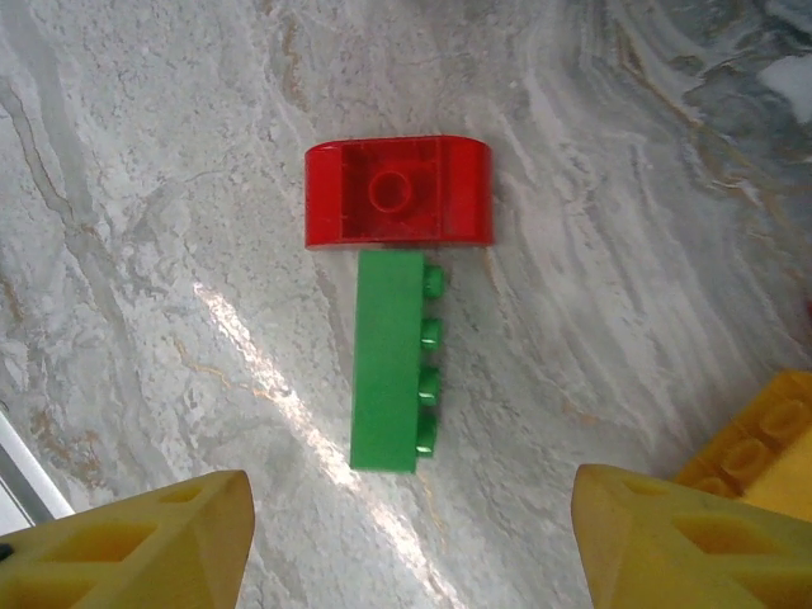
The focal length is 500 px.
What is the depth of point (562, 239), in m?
0.166
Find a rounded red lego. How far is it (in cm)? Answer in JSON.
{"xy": [397, 193], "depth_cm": 15.3}
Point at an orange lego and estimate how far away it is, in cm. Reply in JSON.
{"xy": [774, 432], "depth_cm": 14.1}
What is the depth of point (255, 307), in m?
0.180
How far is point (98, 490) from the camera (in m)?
0.187
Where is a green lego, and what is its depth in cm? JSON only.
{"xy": [391, 362], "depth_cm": 14.2}
